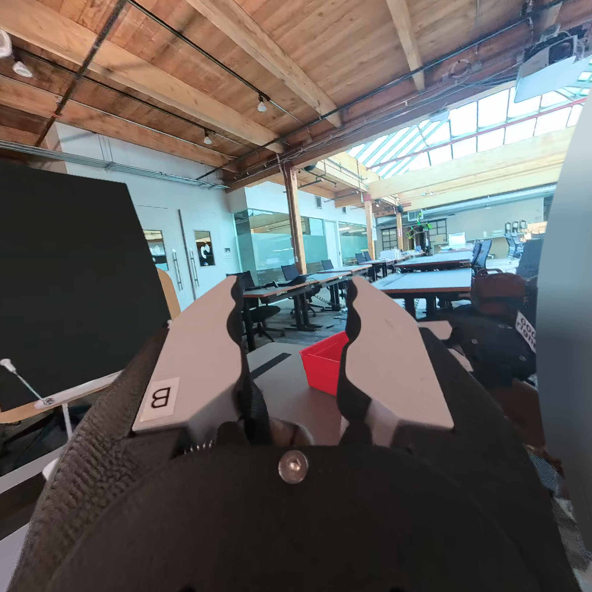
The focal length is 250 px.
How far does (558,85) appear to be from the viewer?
2694 millimetres

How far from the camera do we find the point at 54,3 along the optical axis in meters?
2.138

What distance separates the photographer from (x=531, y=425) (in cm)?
24.9

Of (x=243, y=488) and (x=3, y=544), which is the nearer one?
(x=243, y=488)

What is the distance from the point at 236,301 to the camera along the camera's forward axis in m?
0.105

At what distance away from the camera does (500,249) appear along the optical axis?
4.932 metres

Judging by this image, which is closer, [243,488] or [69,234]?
[243,488]

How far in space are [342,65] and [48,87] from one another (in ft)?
11.852

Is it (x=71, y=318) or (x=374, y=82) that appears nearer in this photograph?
(x=71, y=318)

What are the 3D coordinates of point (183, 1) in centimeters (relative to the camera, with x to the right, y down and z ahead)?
(-101.2, -264.9, 223.6)

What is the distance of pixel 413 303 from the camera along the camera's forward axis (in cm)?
183.1

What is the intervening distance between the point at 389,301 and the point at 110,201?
710 mm

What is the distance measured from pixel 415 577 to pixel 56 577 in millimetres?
55

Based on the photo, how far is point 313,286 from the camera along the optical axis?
3550 mm

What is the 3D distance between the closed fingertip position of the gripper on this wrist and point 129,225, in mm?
626

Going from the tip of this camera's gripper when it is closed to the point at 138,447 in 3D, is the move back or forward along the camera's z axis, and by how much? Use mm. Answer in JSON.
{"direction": "back", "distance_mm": 87}

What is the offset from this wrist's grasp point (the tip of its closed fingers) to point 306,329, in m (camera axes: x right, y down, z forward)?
(0.151, 0.515, 3.571)

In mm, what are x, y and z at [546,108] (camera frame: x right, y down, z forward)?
(4206, -3146, 4165)

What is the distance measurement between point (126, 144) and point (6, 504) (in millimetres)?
5461

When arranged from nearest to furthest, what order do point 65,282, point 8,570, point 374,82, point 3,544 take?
point 8,570, point 3,544, point 65,282, point 374,82

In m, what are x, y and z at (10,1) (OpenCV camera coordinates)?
(-2.271, -2.347, 1.977)

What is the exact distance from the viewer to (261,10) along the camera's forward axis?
240.1 cm

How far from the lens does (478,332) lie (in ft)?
0.898

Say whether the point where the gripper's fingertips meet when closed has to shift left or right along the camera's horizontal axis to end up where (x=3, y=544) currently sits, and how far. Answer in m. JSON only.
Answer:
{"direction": "left", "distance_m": 0.405}

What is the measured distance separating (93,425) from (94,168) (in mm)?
5419

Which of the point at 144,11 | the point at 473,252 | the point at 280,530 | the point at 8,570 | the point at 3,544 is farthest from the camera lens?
the point at 473,252

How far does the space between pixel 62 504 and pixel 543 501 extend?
9.2cm
